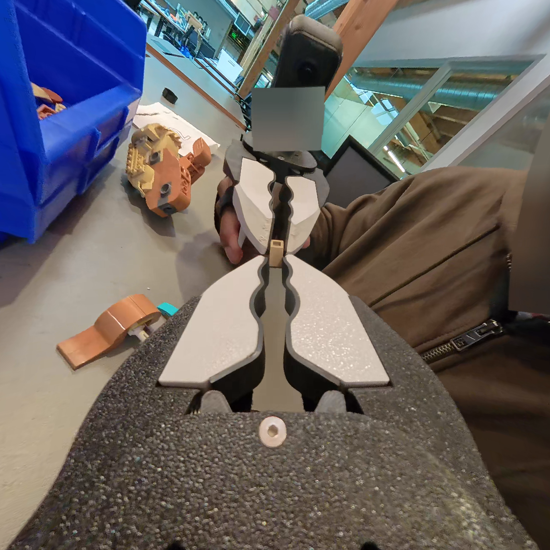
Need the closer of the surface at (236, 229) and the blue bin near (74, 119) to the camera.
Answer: The blue bin near (74, 119)
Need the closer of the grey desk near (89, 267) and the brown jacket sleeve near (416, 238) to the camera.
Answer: The grey desk
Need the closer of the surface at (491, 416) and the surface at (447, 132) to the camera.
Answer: The surface at (491, 416)
